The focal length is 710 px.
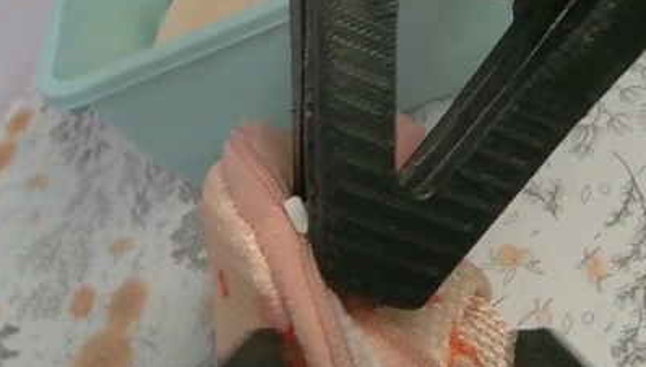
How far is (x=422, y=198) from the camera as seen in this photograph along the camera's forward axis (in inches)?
3.68

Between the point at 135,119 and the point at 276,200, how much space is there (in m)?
0.352

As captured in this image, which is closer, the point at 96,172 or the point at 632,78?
the point at 632,78

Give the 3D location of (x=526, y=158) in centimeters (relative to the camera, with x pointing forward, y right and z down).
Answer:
(9.5, 2.8, -0.3)

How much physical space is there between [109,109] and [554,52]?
1.196 ft

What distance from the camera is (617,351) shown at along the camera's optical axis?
13.71 inches

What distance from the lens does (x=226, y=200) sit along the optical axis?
0.341ft

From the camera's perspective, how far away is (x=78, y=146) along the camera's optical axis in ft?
2.011

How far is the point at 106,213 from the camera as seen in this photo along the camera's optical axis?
21.82 inches

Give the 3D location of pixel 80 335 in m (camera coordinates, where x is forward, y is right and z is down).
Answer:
(0.497, -0.160, 0.100)

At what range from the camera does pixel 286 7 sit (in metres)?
0.368

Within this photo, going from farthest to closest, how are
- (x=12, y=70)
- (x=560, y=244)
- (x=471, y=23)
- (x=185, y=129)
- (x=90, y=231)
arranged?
(x=12, y=70), (x=90, y=231), (x=185, y=129), (x=471, y=23), (x=560, y=244)

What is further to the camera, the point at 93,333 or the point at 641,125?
the point at 93,333

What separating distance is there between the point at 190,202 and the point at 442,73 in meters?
0.205

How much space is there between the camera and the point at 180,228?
51.5 cm

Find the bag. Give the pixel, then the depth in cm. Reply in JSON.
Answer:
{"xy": [380, 366], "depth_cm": 9.4}

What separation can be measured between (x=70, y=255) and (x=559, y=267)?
0.353 metres

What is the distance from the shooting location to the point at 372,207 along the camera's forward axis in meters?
0.093
